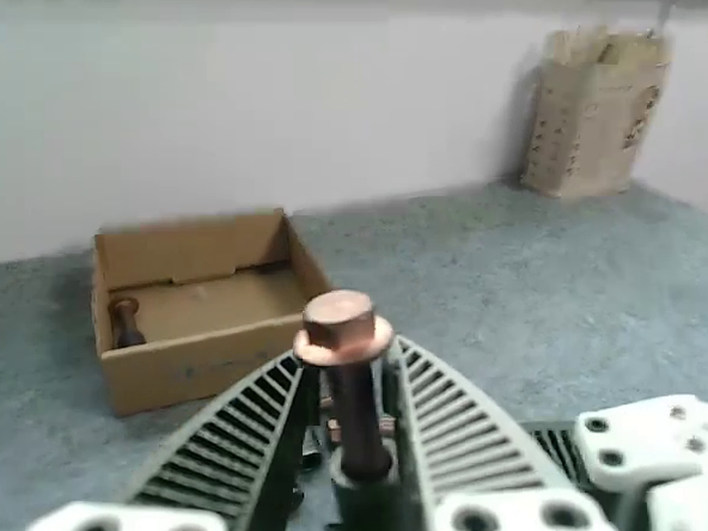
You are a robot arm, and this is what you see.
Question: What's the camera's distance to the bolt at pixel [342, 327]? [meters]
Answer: Maybe 0.113 m.

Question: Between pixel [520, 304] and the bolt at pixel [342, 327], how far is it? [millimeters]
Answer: I'd say 387 mm.

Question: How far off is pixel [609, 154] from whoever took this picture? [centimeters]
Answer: 65.6 cm from the camera.

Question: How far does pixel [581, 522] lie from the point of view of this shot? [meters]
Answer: The camera is 0.074 m from pixel [581, 522].

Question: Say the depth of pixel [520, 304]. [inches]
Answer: It's 18.5 in away.

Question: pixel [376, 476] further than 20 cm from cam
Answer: no

